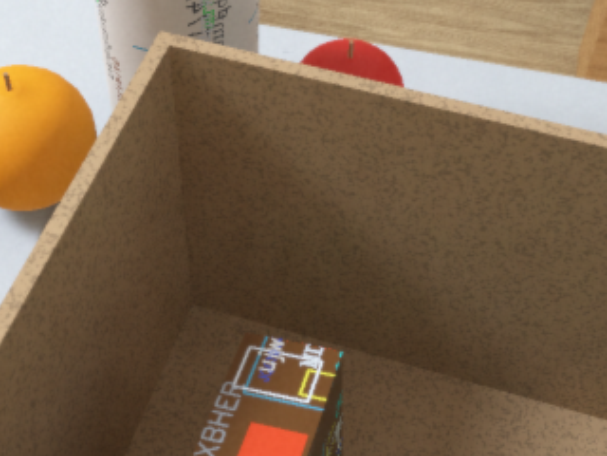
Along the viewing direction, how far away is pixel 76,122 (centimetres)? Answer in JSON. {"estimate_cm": 50.5}
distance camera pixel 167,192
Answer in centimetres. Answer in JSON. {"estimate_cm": 41.5}
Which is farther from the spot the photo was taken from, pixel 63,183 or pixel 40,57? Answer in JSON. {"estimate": "pixel 40,57"}
